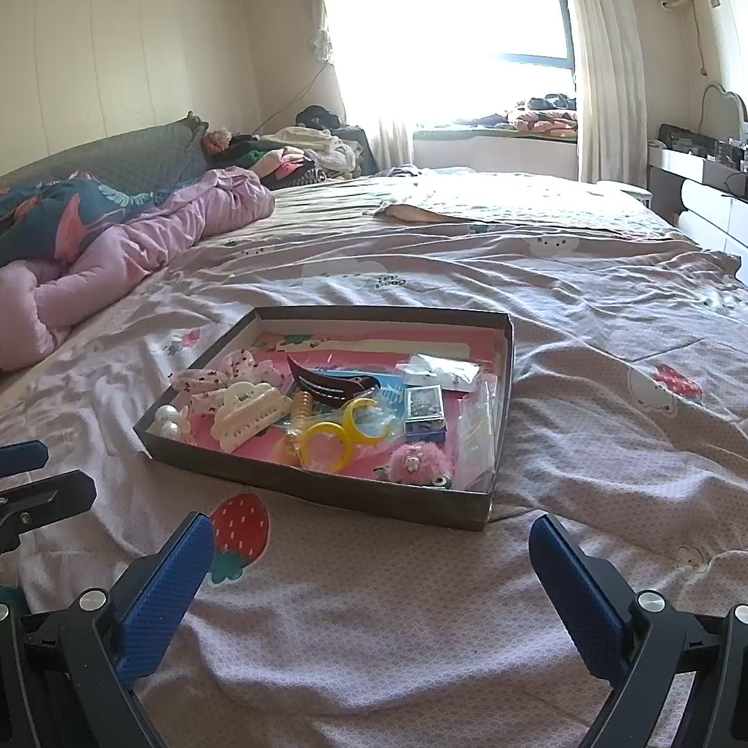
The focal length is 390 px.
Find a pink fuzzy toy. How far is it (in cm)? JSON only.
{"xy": [419, 464], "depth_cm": 24.7}
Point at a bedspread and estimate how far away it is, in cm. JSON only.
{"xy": [398, 666], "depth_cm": 17.1}
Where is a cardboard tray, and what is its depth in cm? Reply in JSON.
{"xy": [444, 508], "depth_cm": 22.7}
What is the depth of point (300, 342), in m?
0.45
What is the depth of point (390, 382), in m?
0.36
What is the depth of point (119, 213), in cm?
79.9
